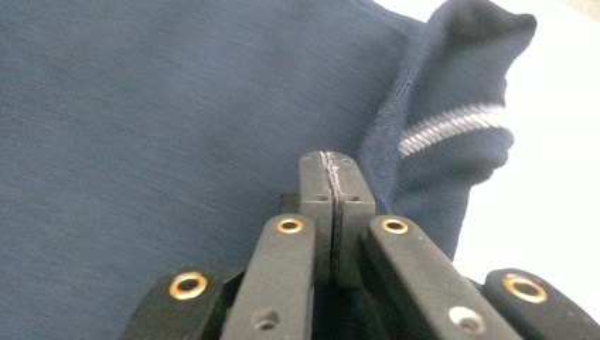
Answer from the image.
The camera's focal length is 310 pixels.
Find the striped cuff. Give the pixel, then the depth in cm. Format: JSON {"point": [453, 123], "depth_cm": 13.7}
